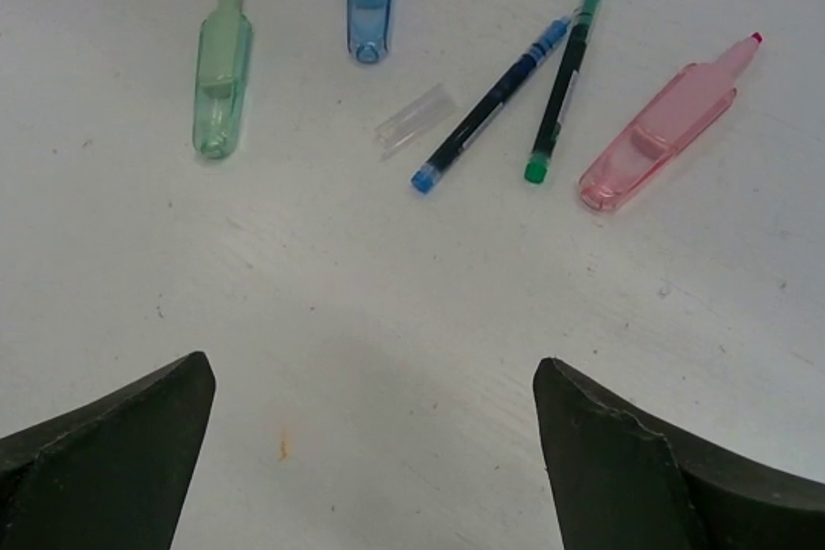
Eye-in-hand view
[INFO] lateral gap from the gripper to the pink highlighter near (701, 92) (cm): right by 14.0
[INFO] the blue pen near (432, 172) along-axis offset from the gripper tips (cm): 14.2
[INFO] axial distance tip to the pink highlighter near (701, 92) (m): 0.160
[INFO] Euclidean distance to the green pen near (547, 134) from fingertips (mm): 174
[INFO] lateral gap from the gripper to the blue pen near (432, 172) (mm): right by 22
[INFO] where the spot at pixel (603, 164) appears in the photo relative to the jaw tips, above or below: above
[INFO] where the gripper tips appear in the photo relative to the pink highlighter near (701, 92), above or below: below
